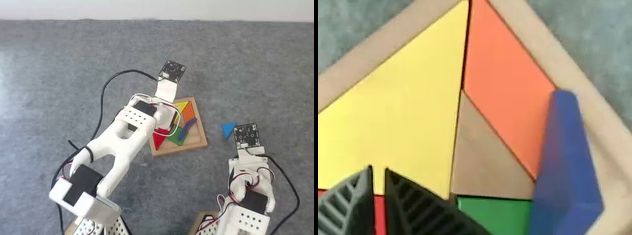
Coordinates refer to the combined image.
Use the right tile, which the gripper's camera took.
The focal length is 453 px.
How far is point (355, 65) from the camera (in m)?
0.14
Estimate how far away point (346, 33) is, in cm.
15.1
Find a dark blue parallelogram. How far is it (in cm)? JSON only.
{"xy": [560, 185], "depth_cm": 12.4}
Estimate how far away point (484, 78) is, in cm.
14.5
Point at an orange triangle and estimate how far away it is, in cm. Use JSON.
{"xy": [505, 79], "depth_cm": 14.5}
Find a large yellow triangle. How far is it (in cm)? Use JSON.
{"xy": [376, 119], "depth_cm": 14.3}
